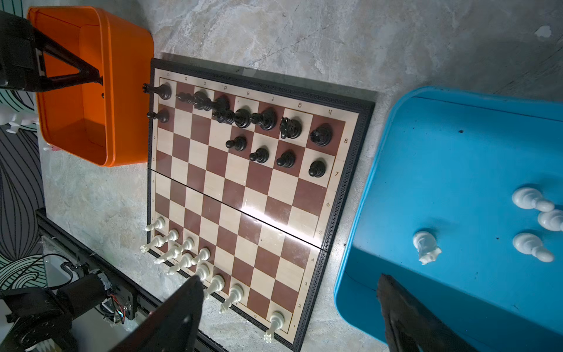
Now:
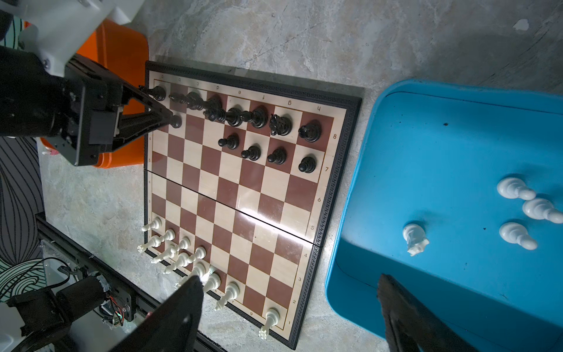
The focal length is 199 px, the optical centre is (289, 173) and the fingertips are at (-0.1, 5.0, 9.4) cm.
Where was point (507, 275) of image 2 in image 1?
[519, 286]
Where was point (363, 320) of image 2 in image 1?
[369, 326]
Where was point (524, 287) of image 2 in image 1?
[535, 299]
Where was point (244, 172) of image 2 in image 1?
[251, 174]
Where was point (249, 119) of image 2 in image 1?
[258, 121]
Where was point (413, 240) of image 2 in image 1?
[424, 249]
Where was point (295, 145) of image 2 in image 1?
[305, 149]
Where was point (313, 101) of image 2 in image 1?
[324, 105]
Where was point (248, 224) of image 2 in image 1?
[254, 227]
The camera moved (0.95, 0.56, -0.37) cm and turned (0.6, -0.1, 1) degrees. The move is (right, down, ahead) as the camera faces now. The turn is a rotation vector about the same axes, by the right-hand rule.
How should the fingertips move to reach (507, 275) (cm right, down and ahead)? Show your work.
In image 1: (519, 286)
Lens distortion: small
With the camera's turn undone = (519, 286) rotated by (-0.6, 0.1, -1) degrees = (523, 285)
Parallax in x = 523 − 507 = 16 px
Pixels from centre = 523 − 289 = 234 px
Depth = (focal length × move right − pixels from centre × move ahead) / parallax = (199 × 0.95 − 234 × (-0.37)) / 16 = (189.05 − (-86.58)) / 16 = 275.63 / 16 = 17.2 cm
Right of the camera ≈ 19.0 cm
Down from the camera ≈ 8.4 cm
From the fingertips = (right, down, depth) − fingertips = (19.0, 8.4, 17.2) − (-0.1, 5.0, 9.4) = (19.1, 3.4, 7.8) cm
If I closed now, would that point be between the fingertips? no
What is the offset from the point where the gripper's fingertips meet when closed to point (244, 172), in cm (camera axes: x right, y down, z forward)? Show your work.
In image 1: (251, 174)
Lens distortion: small
With the camera's turn undone = (251, 174) rotated by (-0.6, 0.1, -1) degrees = (251, 177)
Parallax in x = 251 − 244 = 7 px, too small to triangulate
Depth by eye ≈ 23.6 cm
Right of the camera = (x − centre x) × depth / focal length = (244 − 289) × 23.6 / 199 = -5.3 cm
Down from the camera = (y − centre y) × depth / focal length = (172 − 173) × 23.6 / 199 = -0.1 cm
From the fingertips = (right, down, depth) − fingertips = (-5.3, -0.1, 23.6) − (-0.1, 5.0, 9.4) = (-5.2, -5.1, 14.2) cm
If I closed now, would that point be between the fingertips? no
